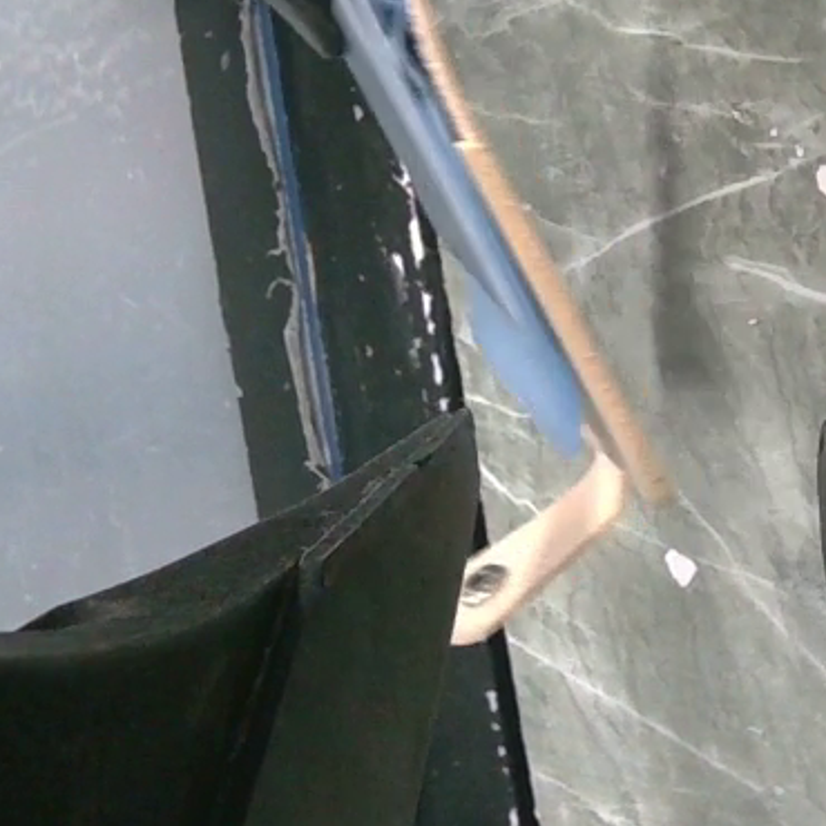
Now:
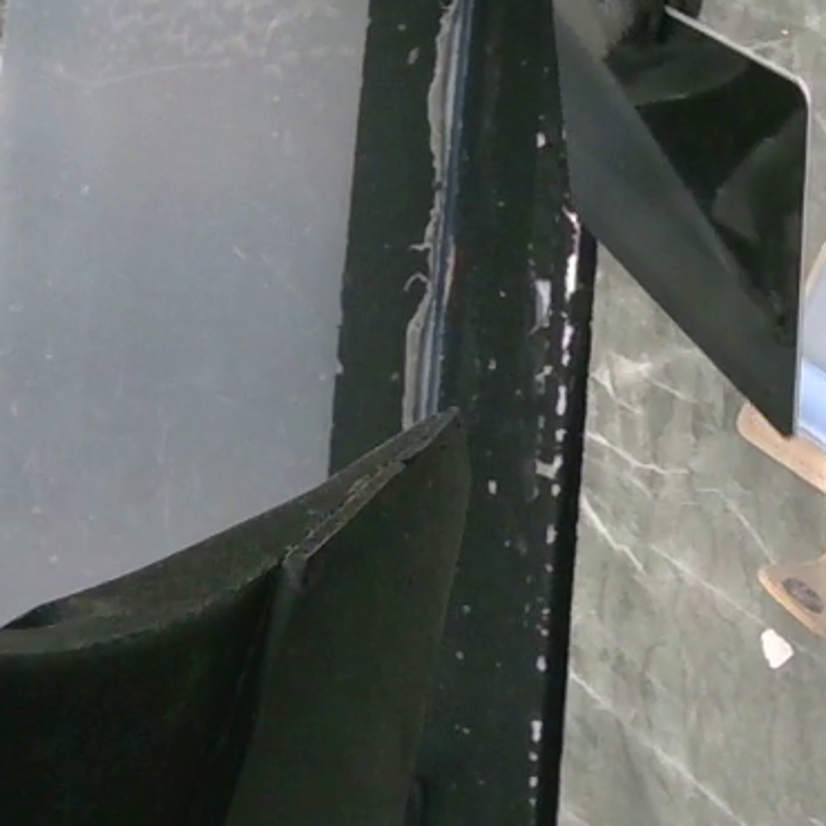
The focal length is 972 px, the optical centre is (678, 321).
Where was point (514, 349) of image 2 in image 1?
[385, 330]
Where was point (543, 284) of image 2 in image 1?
[395, 258]
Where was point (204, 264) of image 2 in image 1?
[103, 321]
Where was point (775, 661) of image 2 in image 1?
[683, 580]
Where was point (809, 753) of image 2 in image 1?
[733, 663]
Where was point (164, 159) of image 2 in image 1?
[44, 228]
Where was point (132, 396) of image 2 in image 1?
[77, 467]
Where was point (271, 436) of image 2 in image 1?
[199, 474]
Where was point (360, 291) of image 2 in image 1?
[237, 310]
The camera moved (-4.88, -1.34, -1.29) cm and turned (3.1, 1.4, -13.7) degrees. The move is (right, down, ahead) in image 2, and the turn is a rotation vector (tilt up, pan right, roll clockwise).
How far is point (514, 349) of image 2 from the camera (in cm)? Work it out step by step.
In image 1: (385, 330)
Lens distortion: small
Corrected for the turn = (385, 330) rotated by (-3.1, -1.4, 13.7) degrees = (359, 309)
Disparity in x = 359 - 514 = -155 px
Pixels from centre = 359 - 678 = -319 px
Depth = (focal length * move right - pixels from centre * move ahead) / disparity = (972 * (-4.88) - (-319) * (-1.29)) / (-155) = (-4743.36 - 411.51) / (-155) = -5154.87 / (-155) = 33.3 cm
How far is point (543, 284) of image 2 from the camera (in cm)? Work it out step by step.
In image 1: (395, 258)
Lens distortion: small
Corrected for the turn = (395, 258) rotated by (-3.1, -1.4, 13.7) degrees = (387, 242)
Disparity in x = 387 - 543 = -156 px
Pixels from centre = 387 - 678 = -291 px
Depth = (focal length * move right - pixels from centre * move ahead) / disparity = (972 * (-4.88) - (-291) * (-1.29)) / (-156) = (-4743.36 - 375.39) / (-156) = -5118.75 / (-156) = 32.8 cm
